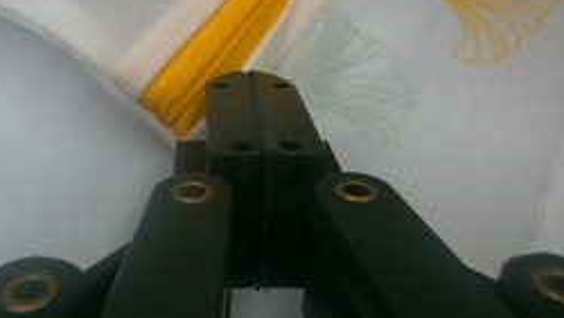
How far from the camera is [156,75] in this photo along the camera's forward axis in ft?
0.35

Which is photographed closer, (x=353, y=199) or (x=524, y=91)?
(x=353, y=199)

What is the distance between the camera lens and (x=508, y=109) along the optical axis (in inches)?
4.79

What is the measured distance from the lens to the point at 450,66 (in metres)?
0.12

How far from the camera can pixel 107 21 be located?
112 millimetres

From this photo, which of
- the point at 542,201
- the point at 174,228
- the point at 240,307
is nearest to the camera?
the point at 174,228

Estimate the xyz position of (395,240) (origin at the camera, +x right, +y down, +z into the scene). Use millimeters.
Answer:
(14, 10, 66)

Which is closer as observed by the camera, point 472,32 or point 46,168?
point 46,168

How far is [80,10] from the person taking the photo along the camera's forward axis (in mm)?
113

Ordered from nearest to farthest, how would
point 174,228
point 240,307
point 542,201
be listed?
point 174,228, point 240,307, point 542,201

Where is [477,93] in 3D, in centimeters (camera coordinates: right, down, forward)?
(4.6, -1.6, 12.3)

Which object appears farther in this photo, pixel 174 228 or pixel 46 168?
pixel 46 168

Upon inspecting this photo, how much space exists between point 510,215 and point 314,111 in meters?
0.05

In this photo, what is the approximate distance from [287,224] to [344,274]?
0.02m

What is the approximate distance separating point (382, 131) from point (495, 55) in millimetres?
38

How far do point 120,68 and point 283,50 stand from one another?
40 mm

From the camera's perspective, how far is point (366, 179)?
7.8 centimetres

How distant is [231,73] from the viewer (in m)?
0.11

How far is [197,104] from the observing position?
0.10 metres

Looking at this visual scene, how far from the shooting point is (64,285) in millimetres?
58

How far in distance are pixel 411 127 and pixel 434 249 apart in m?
0.06

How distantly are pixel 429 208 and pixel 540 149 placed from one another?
0.03m

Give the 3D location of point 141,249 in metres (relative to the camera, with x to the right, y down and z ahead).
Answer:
(-0.018, 0.012, 0.062)
